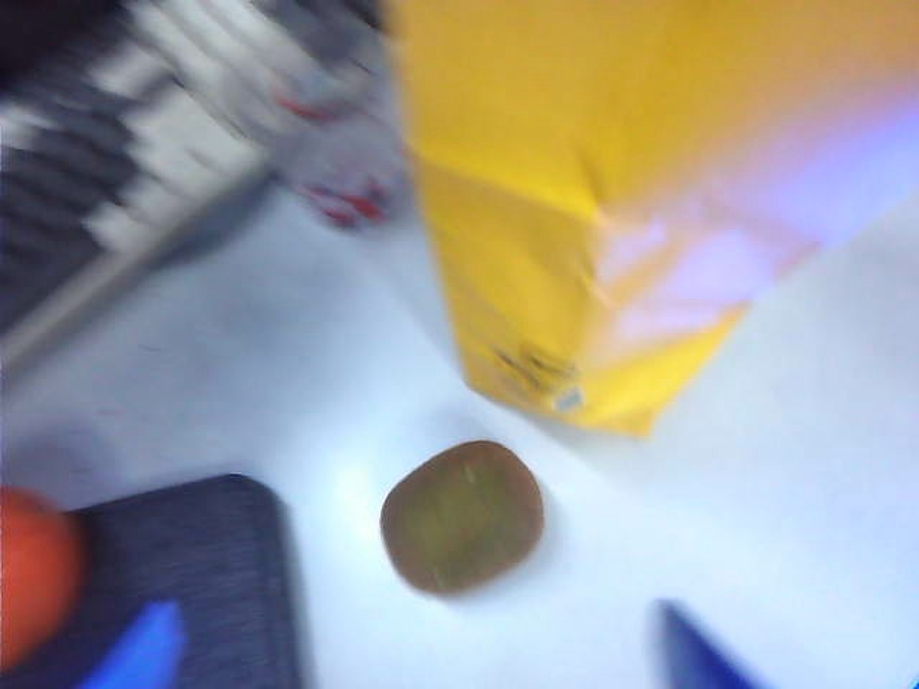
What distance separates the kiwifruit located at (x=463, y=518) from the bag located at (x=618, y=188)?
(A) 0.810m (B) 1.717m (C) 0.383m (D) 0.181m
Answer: D
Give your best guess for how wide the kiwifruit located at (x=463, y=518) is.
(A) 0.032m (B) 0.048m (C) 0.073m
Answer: C
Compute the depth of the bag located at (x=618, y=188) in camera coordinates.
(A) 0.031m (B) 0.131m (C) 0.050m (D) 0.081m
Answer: B
